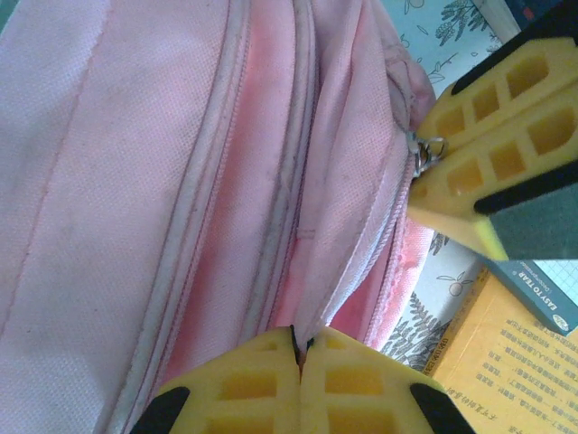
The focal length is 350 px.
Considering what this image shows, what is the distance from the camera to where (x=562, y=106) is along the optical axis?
0.265ft

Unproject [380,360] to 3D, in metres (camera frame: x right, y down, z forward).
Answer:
(0.018, 0.030, 0.073)

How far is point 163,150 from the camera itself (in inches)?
4.09

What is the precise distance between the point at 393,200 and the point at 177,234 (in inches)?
2.52

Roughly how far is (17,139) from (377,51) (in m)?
0.109

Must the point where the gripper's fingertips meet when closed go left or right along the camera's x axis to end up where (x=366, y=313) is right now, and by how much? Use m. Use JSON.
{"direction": "right", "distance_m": 0.023}

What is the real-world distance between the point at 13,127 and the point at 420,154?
0.120 metres

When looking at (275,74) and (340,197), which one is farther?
(275,74)

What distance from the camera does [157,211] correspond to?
0.104m

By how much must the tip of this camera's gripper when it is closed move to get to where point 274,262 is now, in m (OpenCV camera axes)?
(-0.008, -0.020, 0.019)

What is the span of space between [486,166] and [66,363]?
0.128 m

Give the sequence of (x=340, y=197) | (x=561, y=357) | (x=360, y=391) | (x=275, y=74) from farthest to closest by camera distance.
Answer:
(x=561, y=357) > (x=275, y=74) > (x=340, y=197) > (x=360, y=391)

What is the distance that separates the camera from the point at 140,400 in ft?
0.353

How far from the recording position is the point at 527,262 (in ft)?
0.618

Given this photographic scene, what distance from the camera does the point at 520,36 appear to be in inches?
3.84

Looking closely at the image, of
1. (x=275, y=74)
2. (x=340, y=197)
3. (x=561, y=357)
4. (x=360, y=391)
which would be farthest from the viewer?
(x=561, y=357)

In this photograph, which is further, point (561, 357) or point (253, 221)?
point (561, 357)

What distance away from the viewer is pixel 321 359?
0.073 metres

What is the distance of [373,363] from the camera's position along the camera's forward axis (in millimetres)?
71

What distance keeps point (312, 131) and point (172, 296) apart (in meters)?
0.068

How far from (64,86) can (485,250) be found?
0.439ft

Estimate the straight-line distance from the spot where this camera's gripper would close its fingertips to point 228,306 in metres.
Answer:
0.028

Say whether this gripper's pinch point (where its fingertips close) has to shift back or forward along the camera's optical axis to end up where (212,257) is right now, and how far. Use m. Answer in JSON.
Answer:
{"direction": "forward", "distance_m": 0.019}

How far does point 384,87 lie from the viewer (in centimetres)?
10.2

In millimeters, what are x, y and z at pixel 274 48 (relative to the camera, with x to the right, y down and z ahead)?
(-6, -56, 115)

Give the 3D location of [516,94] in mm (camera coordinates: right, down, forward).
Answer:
(61, -34, 95)
